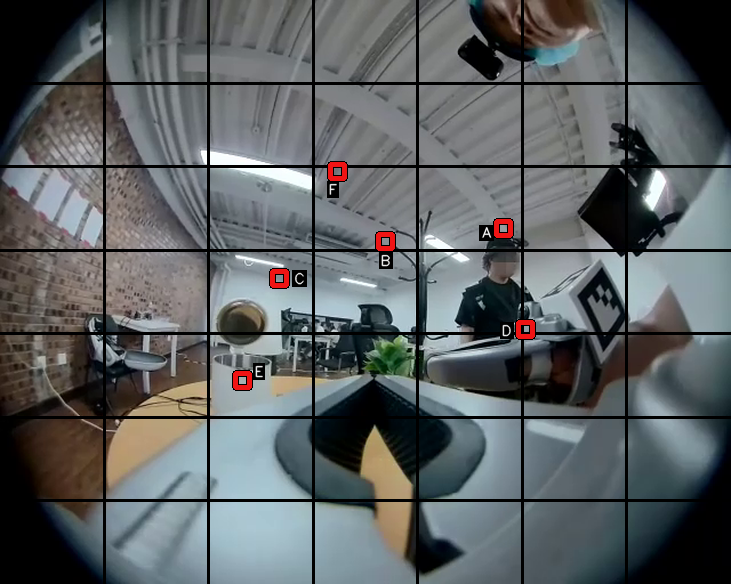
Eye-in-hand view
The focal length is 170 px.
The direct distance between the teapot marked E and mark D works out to 0.44 metres.
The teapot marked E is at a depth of 0.27 metres.
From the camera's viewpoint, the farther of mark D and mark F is mark F.
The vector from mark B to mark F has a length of 1.59 metres.
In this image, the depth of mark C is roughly 4.63 metres.
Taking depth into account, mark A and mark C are 5.35 metres apart.
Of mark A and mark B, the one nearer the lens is mark A.
